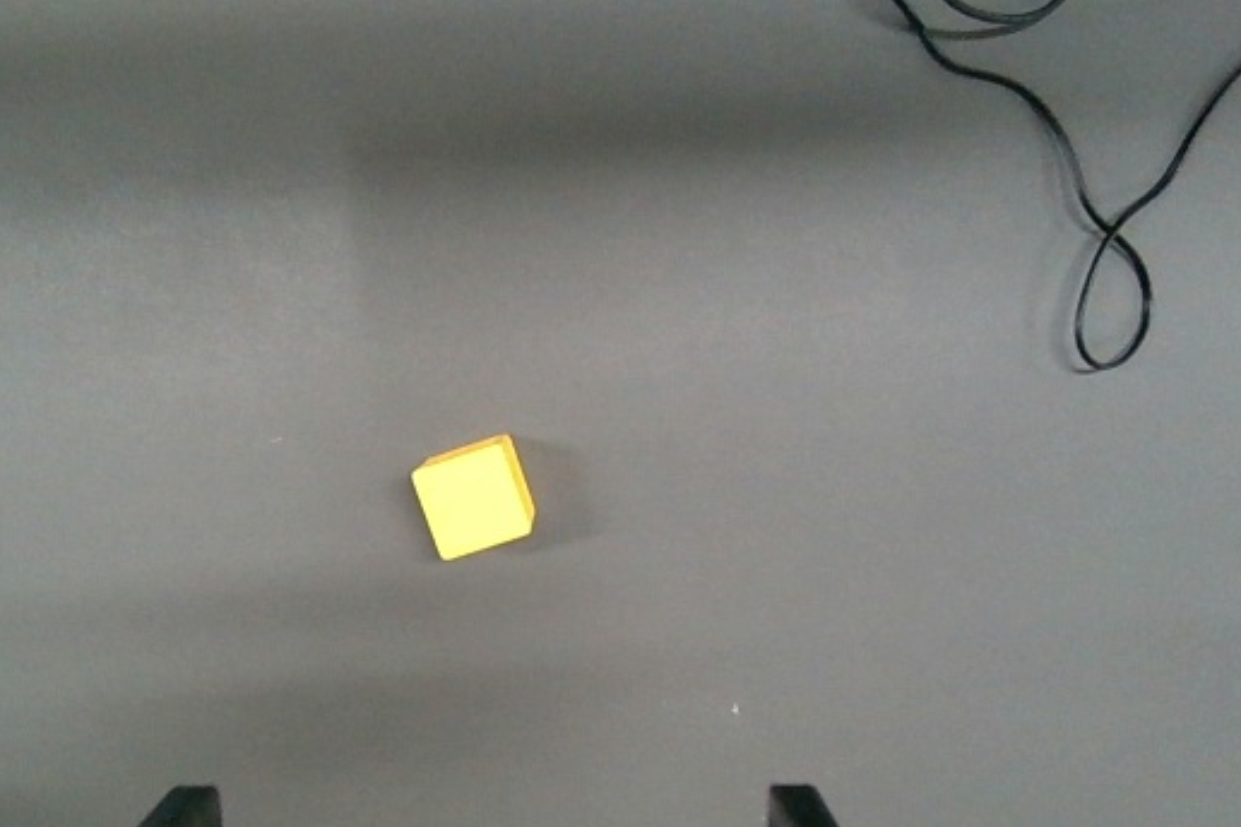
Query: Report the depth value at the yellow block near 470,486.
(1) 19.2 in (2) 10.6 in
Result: (1)
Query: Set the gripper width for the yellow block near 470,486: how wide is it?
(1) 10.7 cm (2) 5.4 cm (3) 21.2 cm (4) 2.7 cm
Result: (2)
